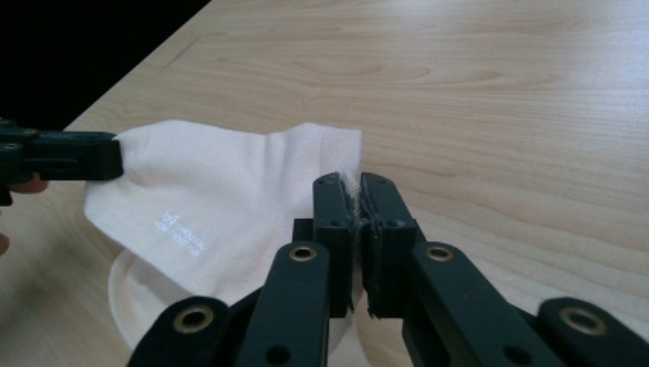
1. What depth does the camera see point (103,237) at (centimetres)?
26.7 centimetres
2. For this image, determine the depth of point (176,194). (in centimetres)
17.5 centimetres
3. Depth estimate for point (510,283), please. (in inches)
6.0 inches
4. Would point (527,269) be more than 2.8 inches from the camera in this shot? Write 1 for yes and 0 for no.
1
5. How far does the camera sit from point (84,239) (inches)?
10.8 inches
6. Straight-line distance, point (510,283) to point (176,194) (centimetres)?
16.9 centimetres
